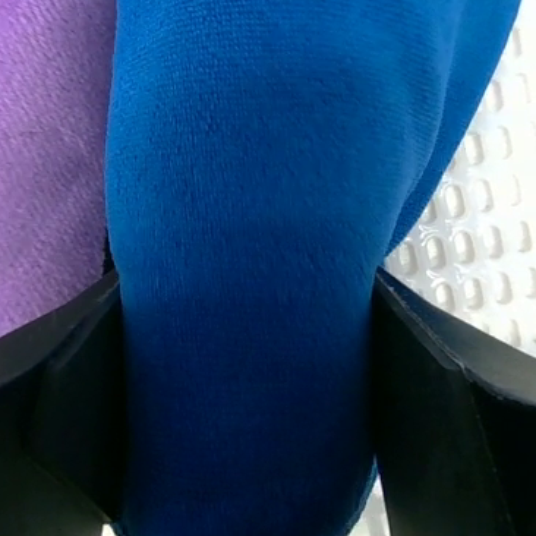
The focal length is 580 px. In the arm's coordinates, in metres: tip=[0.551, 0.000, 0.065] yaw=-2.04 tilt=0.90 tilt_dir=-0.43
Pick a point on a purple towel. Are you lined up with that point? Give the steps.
Purple towel: pixel (6, 220)
Going straight down, the gripper lands at: (249, 273)
Gap right in the image ≈ -0.056 m
Gap up in the image ≈ 0.014 m
Image right, in the arm's axes = (cos(yaw), sin(yaw)) = (cos(-2.04), sin(-2.04)) = (-0.452, -0.892)
Image up, in the arm's axes = (-sin(yaw), cos(yaw)) = (0.892, -0.452)
Move = gap right * image right + gap up * image up = -0.056 * (-0.452, -0.892) + 0.014 * (0.892, -0.452) = (0.038, 0.044) m
Goal = tip + move = (0.551, 0.000) + (0.038, 0.044) = (0.589, 0.044) m
Length of the move = sqrt(0.038^2 + 0.044^2) = 0.058 m
Lined up (within 0.02 m)? 0.058 >= 0.02, so no
